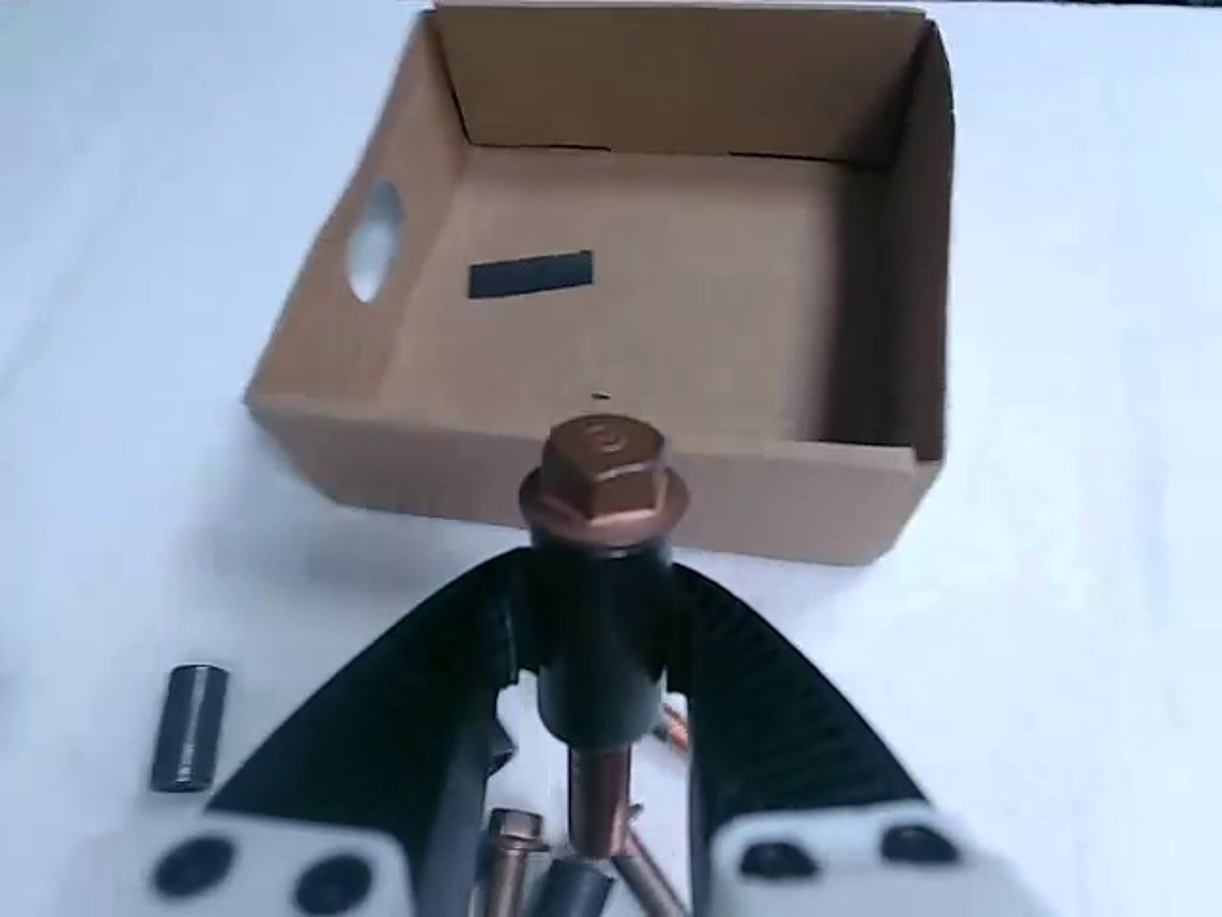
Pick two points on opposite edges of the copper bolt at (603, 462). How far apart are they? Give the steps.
Actual size ≈ 1.8 cm
Opposite edges: (603, 415), (603, 545)
Size in the image = 545 − 415 = 130 px
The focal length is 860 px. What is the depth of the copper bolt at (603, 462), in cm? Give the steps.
Depth = focal length × actual size ÷ size in the image = 860 × 1.8 ÷ 130 = 11.9 cm
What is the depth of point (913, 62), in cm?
31.8
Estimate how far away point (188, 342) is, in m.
0.349
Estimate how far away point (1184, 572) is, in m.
0.261
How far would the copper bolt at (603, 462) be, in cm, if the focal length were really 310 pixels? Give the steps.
Depth = focal length × actual size ÷ size in the image = 310 × 1.8 ÷ 130 = 4.3 cm
